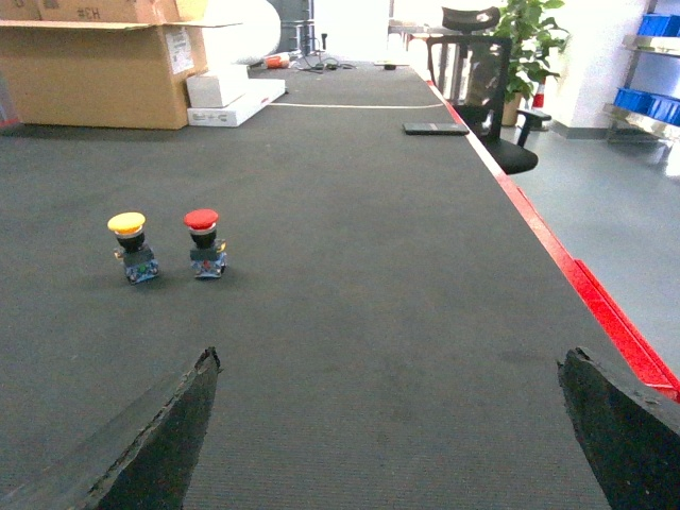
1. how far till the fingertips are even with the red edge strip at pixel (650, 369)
225 mm.
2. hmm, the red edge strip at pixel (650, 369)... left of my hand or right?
Right.
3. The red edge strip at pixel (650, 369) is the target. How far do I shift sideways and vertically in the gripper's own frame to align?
272 mm right / 216 mm down.
